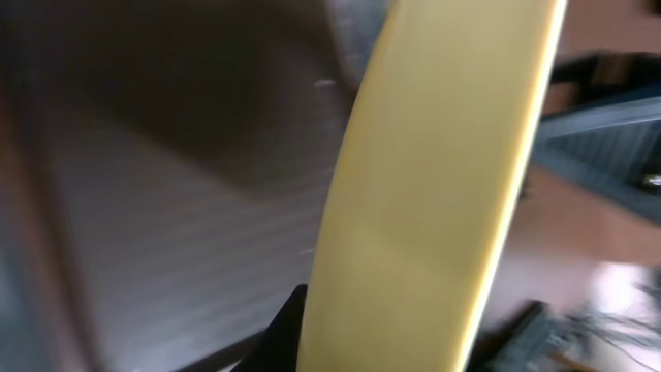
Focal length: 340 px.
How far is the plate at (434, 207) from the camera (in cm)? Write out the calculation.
Actual size ≈ 3.2 cm
Edges: (338, 160), (514, 208)
Size in pixels = √((514 − 338)² + (208 − 160)²) = 182 px
Depth = focal length × actual size ÷ size in pixels = 340 × 3.2 ÷ 182 = 6.0 cm
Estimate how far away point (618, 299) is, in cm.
67.1
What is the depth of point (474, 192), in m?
0.06
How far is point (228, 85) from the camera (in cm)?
32.1
